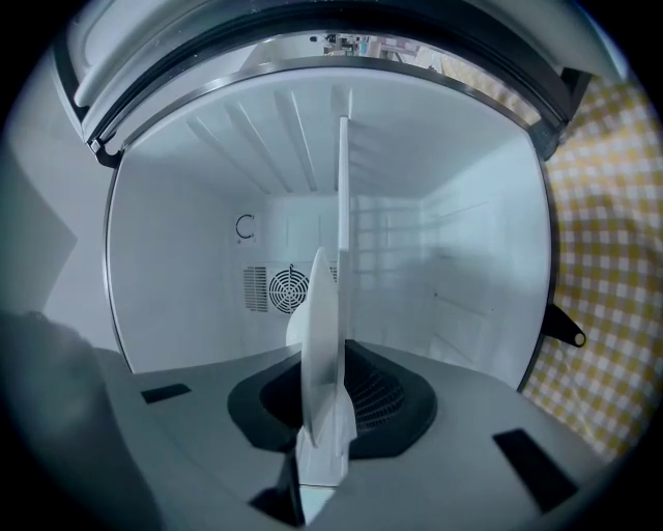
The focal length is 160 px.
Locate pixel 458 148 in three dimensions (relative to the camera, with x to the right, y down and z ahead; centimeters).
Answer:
(12.7, -11.6, 10.9)

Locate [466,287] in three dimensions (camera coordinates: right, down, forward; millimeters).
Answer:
(178, 29, 168)

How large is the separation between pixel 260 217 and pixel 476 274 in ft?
1.13

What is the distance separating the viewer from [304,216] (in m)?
0.27

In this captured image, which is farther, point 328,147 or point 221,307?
point 221,307

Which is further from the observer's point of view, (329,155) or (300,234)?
(300,234)

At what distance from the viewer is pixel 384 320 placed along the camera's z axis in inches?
10.90

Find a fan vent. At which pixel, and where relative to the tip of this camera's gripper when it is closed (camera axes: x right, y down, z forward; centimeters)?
(285, 289), offset (-7.4, -0.9, 16.5)

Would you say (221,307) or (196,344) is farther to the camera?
(221,307)

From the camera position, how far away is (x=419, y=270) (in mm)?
266

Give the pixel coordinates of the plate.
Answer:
(322, 343)

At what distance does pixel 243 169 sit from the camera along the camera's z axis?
16.4 centimetres

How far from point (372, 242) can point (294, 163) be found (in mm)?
175

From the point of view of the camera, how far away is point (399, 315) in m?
0.27

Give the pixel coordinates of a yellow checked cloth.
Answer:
(611, 291)

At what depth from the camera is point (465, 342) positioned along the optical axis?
0.516ft

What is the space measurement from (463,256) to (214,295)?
1.287ft

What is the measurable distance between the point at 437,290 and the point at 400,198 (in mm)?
173

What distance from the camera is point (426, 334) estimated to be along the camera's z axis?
0.827 ft

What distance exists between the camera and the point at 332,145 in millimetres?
134
